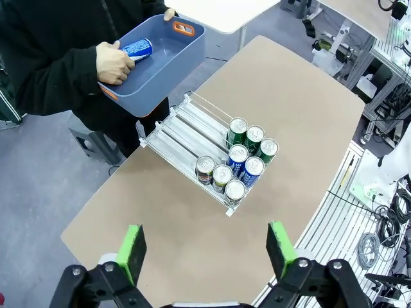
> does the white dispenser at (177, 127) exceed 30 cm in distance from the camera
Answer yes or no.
yes
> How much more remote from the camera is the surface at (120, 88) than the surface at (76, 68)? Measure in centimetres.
9.6 cm
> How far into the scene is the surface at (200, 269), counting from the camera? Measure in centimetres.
61.8 cm
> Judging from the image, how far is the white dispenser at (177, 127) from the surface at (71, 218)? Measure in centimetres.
129.9 cm
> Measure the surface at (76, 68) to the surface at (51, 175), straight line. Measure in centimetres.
155.9 cm
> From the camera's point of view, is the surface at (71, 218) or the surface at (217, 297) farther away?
the surface at (71, 218)
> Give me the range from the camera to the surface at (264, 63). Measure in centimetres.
91.0 cm
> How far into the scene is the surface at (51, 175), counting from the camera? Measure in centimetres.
161.7 cm
